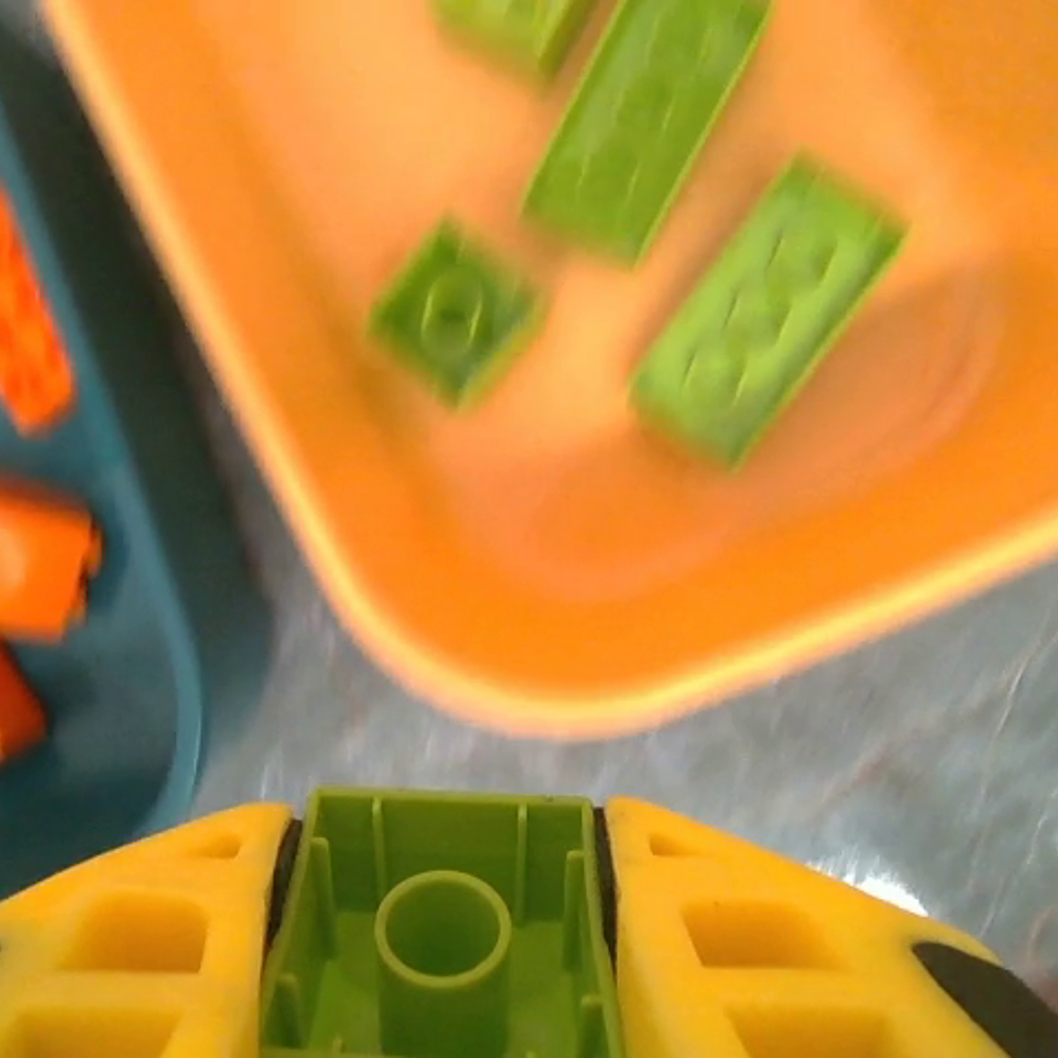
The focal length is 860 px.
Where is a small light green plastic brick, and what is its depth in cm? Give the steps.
Location: (741, 347)
Endpoints: (677, 432), (856, 192)
Apparent span = √((856 − 677)² + (432 − 192)²) = 299 px
Physical span ≈ 6.4 cm
Depth = focal length × physical span ÷ apparent span = 860 × 6.4 ÷ 299 = 18.4 cm
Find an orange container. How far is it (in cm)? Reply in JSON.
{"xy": [532, 556], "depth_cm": 21.7}
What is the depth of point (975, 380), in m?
0.190
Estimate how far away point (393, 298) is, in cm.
20.0
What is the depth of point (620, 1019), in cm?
7.1
